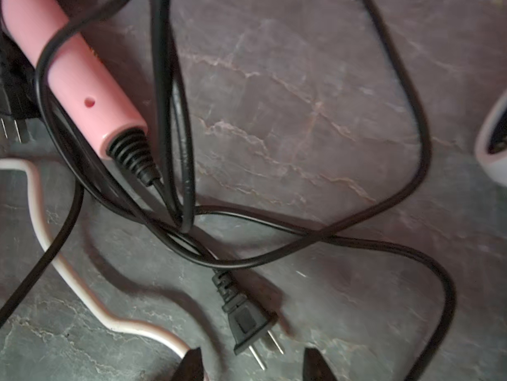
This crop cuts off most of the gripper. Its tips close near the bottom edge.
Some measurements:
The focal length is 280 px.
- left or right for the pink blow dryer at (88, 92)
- left
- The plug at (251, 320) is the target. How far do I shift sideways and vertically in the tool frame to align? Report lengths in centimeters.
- 0.2 cm to the left, 2.9 cm down
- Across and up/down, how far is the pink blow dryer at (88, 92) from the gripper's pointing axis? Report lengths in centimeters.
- 9.1 cm to the left, 7.3 cm up
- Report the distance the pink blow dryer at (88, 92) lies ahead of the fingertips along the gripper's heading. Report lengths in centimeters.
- 9.9 cm
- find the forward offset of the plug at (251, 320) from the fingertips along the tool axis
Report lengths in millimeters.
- 47 mm
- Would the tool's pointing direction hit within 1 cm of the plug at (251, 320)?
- no
